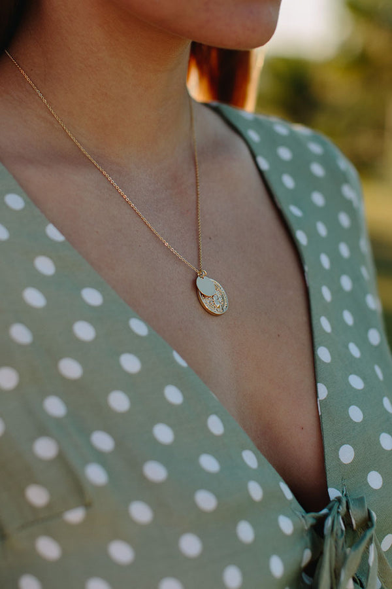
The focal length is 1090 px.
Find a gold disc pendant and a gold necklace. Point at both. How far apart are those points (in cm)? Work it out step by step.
Gold disc pendant: pixel (212, 295), depth: about 58.3 cm
Gold necklace: pixel (203, 281), depth: about 58.6 cm
Offset in the image plane: about 0.9 cm
Depth offset = 58.6 - 58.3 = 0.3 cm
Straight-line distance = sqrt(offset in the image plane^2 + depth offset^2) = sqrt(0.9^2 + 0.3^2) = 0.9 cm
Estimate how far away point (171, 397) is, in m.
0.522
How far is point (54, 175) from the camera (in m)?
0.563
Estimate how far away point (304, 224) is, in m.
0.654
